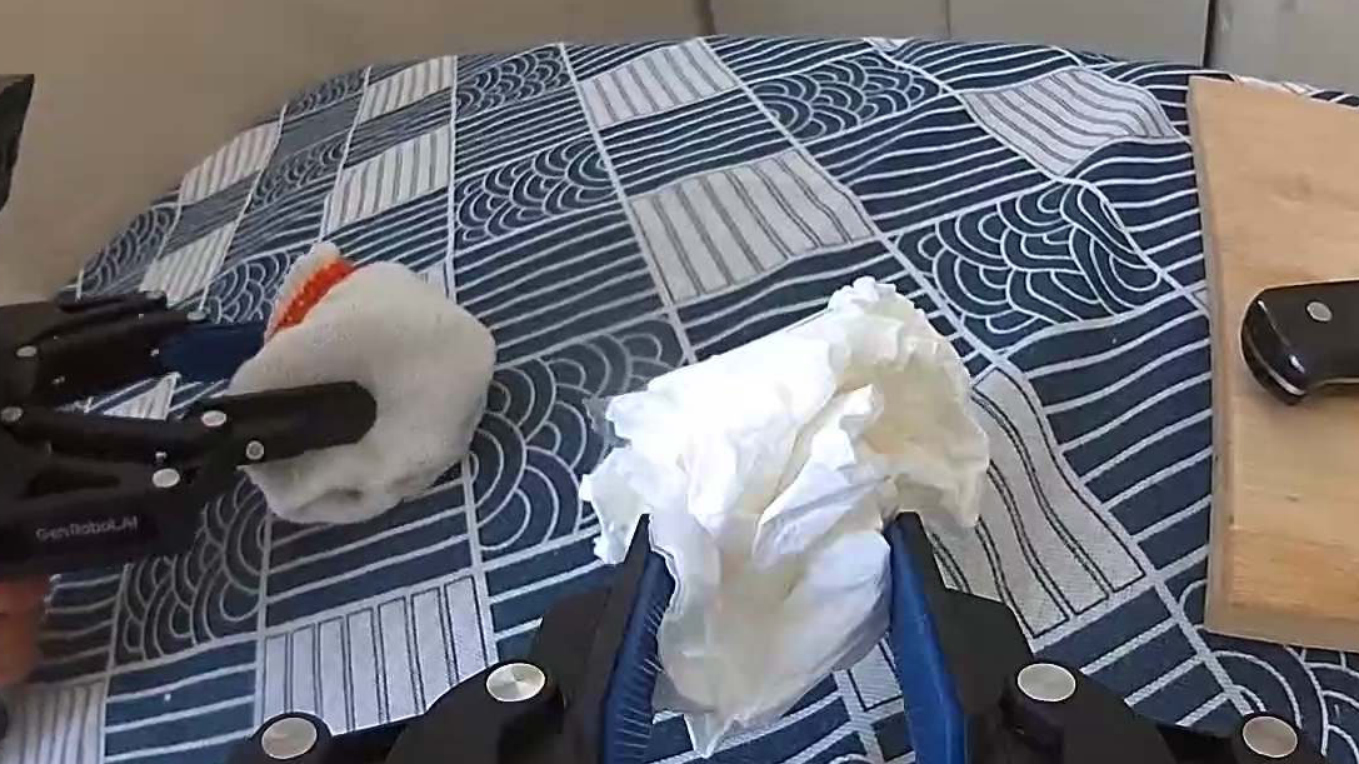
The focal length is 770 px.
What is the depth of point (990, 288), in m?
0.23
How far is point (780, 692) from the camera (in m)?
0.11
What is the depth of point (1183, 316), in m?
0.21
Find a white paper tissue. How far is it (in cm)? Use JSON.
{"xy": [767, 459], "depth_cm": 11.0}
